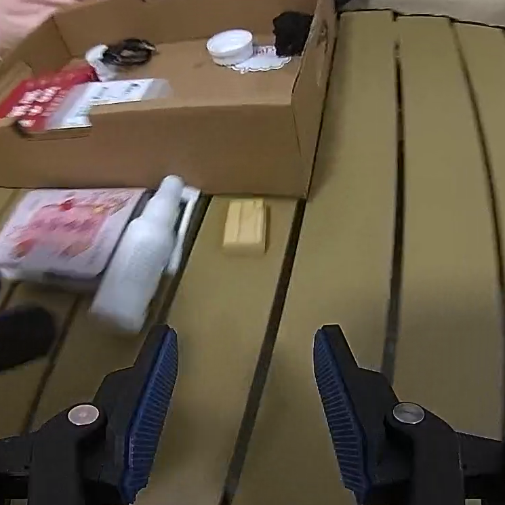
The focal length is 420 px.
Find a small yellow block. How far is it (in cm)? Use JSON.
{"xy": [246, 225], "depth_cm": 22.2}
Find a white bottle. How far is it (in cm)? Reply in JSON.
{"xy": [144, 256], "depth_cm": 21.2}
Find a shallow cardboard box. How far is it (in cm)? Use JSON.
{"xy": [144, 146], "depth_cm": 23.0}
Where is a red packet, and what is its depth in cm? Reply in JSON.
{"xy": [43, 99], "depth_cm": 32.1}
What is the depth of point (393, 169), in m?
0.241
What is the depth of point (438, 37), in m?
0.323
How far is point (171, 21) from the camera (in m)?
0.373
